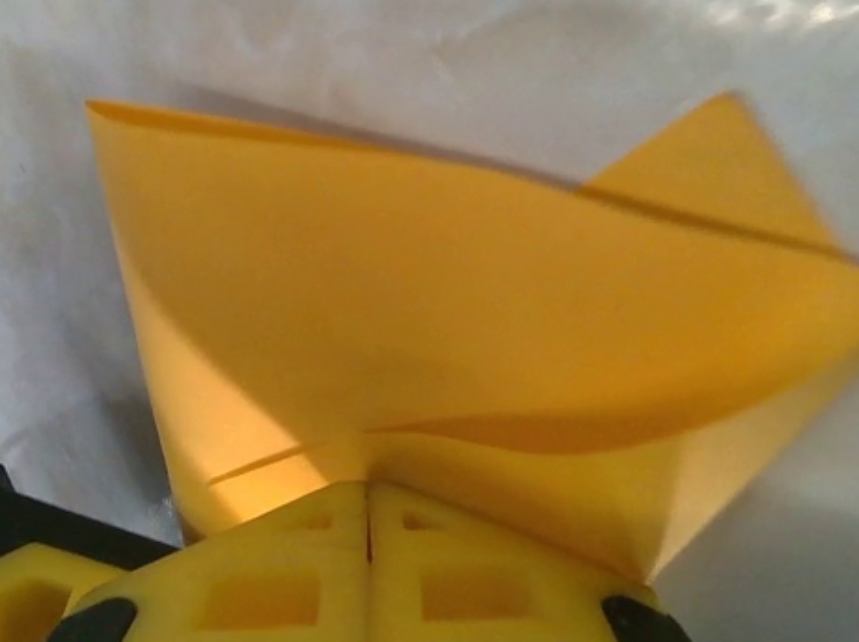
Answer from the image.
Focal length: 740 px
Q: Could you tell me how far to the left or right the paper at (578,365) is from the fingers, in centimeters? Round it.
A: Right: 2 centimeters
